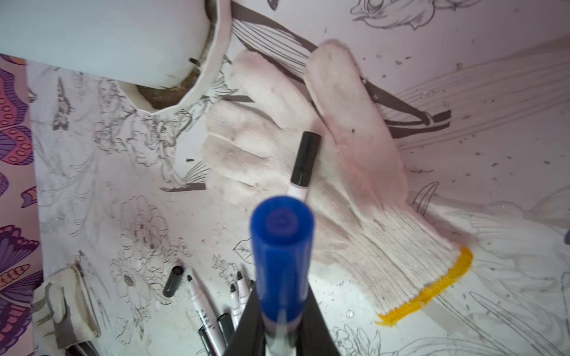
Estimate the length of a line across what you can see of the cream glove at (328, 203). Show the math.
Physical span ≈ 21.5 cm
Endpoints: (238, 56), (399, 319)
Span in pixels = √((399 - 238)² + (319 - 56)²) = 308 px
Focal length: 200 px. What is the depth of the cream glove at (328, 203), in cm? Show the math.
Depth = focal length × physical span / span in pixels = 200 × 21.5 / 308 = 14.0 cm
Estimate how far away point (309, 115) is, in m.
0.144
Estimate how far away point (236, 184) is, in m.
0.181
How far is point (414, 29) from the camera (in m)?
0.121
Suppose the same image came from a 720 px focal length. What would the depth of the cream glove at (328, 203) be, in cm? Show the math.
Depth = focal length × physical span / span in pixels = 720 × 21.5 / 308 = 50.3 cm
